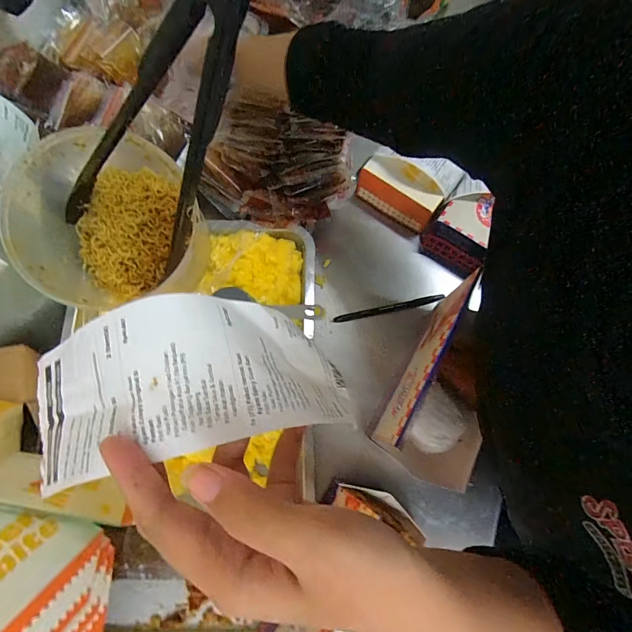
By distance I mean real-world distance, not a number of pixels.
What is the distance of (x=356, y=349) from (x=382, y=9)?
0.463 m

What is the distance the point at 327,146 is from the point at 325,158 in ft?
0.075

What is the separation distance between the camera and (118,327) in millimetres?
182

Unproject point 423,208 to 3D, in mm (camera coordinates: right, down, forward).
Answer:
(139, -139, 471)

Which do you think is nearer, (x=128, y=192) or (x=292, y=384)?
(x=292, y=384)

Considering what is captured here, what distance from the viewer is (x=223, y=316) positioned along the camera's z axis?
19.4 centimetres

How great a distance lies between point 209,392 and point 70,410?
0.084 metres

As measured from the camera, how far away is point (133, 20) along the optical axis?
0.581 metres

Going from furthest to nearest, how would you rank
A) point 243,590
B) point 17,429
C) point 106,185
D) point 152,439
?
point 106,185 > point 17,429 > point 152,439 > point 243,590

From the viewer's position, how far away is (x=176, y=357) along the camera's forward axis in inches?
6.83

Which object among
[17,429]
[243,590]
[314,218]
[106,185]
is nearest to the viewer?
[243,590]

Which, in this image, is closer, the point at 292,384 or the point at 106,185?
the point at 292,384

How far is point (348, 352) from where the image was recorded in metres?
0.474

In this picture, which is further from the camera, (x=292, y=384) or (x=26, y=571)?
(x=26, y=571)

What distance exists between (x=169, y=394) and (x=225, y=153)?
0.384m

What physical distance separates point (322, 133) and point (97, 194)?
0.284m

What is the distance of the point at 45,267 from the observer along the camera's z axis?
0.364 m

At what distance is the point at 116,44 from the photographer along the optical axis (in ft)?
1.740

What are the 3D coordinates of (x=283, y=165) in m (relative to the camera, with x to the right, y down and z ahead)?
(-0.043, -0.197, 0.474)

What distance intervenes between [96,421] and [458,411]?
35.9 centimetres

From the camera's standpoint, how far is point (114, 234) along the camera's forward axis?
40.3cm

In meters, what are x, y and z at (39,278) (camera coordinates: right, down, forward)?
(-0.257, -0.035, 0.339)

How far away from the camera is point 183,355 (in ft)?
0.572
